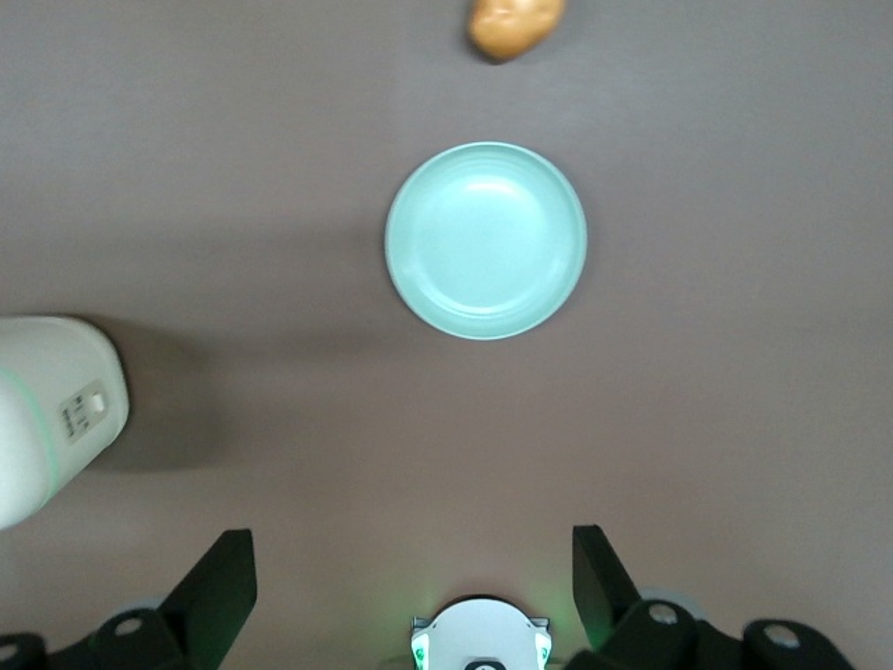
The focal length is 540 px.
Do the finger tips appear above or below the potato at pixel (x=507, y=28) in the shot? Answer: The finger tips appear below the potato at pixel (x=507, y=28) in the shot.
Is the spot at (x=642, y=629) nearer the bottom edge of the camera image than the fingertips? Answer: Yes.
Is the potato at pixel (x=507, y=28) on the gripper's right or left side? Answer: Easy: right.
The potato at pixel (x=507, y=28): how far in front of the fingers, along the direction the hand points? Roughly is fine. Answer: 13 in more.
